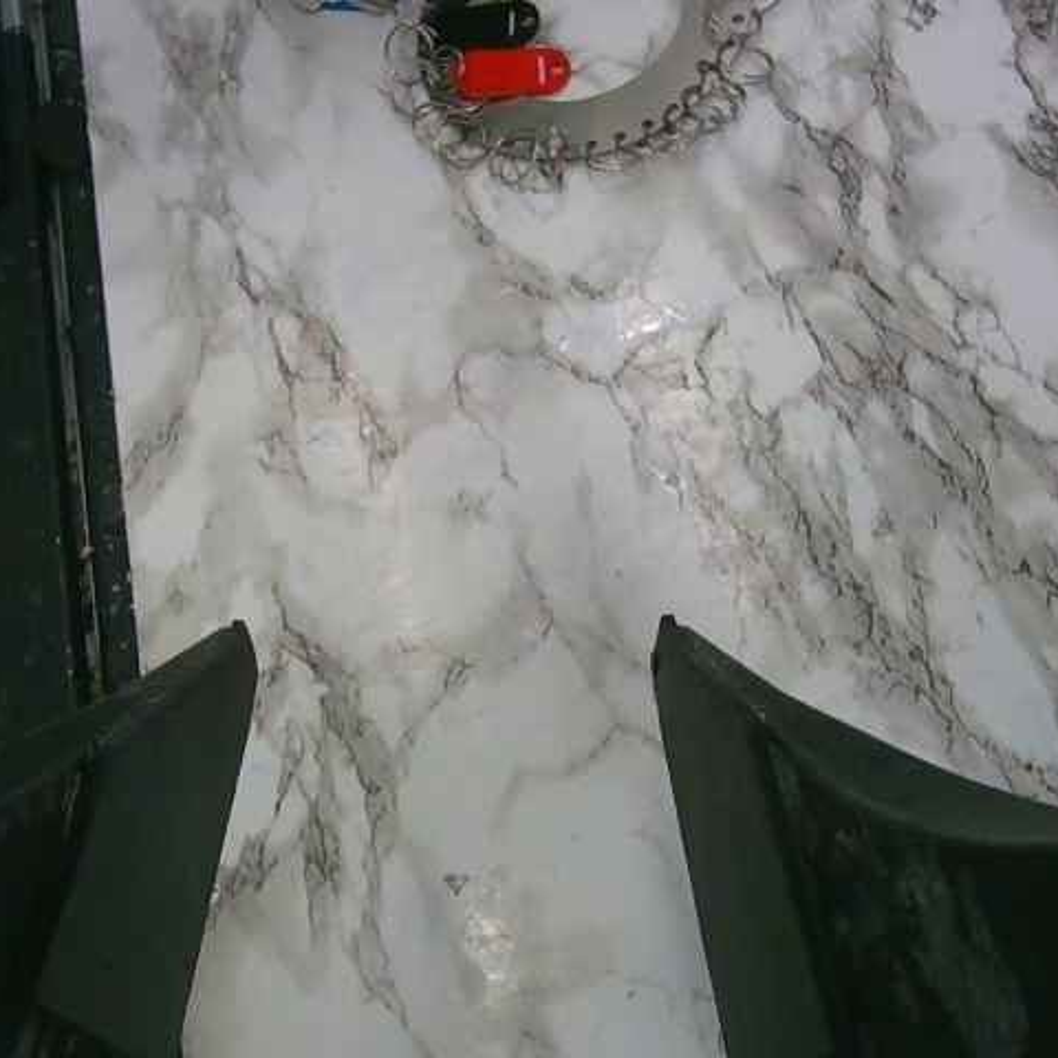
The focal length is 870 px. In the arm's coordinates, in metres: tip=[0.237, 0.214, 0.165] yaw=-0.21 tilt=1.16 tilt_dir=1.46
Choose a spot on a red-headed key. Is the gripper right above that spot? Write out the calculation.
Red-headed key: pixel (519, 71)
Spot straight below the gripper: (566, 712)
Offset right in the image ≈ -0.009 m
Offset up in the image ≈ 0.255 m
Image right, in the arm's axes = (cos(yaw), sin(yaw)) = (cos(-0.21), sin(-0.21)) = (0.978, -0.208)
Image up, in the arm's axes = (-sin(yaw), cos(yaw)) = (0.208, 0.978)
Move = offset right × image right + offset up × image up = -0.009 × (0.978, -0.208) + 0.255 × (0.208, 0.978) = (0.044, 0.251) m
New position = tip + move = (0.237, 0.214) + (0.044, 0.251) = (0.281, 0.465) m
Length of the move = √(0.044² + 0.251²) = 0.255 m
Lined up (within 0.02 m)? 0.255 ≥ 0.02, so no
